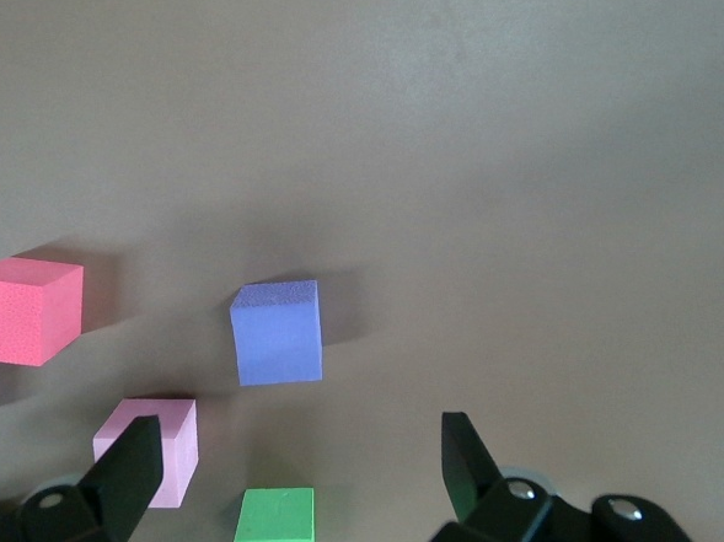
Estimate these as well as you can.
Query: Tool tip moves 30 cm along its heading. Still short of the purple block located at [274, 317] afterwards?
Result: No.
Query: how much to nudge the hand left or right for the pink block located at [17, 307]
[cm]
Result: 20.6 left
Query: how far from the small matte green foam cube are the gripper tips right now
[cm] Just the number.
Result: 28.7
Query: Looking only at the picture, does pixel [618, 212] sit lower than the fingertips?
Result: No.
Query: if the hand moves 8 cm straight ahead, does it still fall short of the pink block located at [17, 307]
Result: Yes.
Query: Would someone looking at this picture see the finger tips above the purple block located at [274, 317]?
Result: No.
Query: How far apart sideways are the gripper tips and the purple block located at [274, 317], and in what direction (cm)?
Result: 2.9 left
